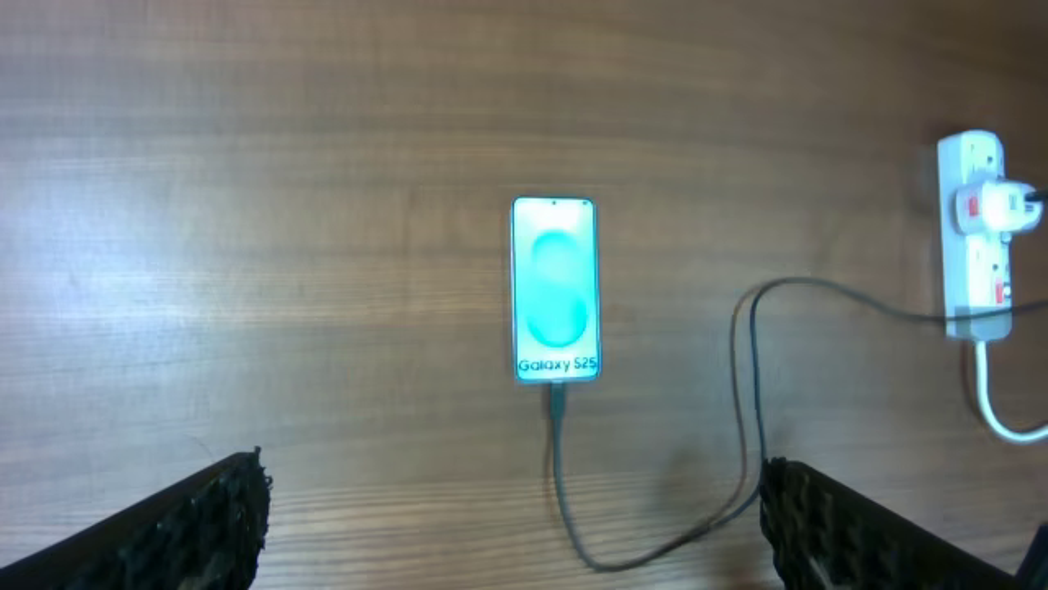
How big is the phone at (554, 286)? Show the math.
True span: about 14.7 cm
Edge pixels: (553, 198), (557, 381)
Span in the image = sqrt((557 - 553)^2 + (381 - 198)^2) = 183 px
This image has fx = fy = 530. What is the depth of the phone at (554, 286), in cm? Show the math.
Distance from the camera = focal length * true span / span in the image = 530 * 14.7 / 183 = 42.6 cm
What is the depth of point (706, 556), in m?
0.45
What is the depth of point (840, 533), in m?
0.08
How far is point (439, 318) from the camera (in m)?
0.41
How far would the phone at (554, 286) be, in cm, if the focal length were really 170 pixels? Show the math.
Distance from the camera = focal length * true span / span in the image = 170 * 14.7 / 183 = 13.7 cm
